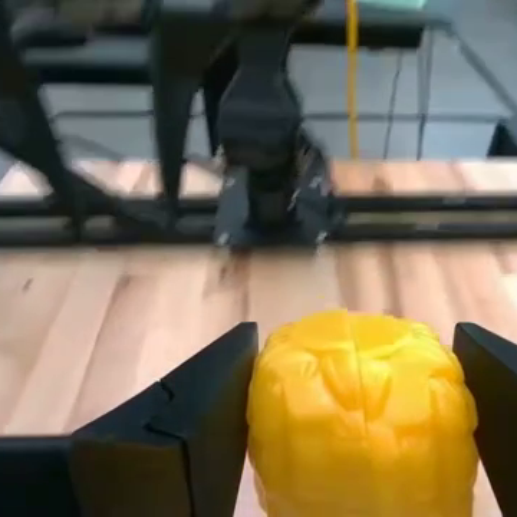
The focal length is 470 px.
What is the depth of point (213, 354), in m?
0.086
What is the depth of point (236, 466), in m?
0.084
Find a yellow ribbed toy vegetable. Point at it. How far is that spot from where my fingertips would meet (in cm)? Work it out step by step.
Where the fingertips would meet: at (366, 341), depth ≈ 10.9 cm
Yellow ribbed toy vegetable: at (364, 417), depth ≈ 7.9 cm
Forward = object depth − fingertip depth = 7.9 − 10.9 = -3.0 cm
Right of the fingertips ≈ -0.3 cm
Down from the fingertips ≈ 0.8 cm
Total distance = √(forward² + right² + down²) = √((-3.0)² + (-0.3)² + 0.8²) = 3.1 cm
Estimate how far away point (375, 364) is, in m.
0.084
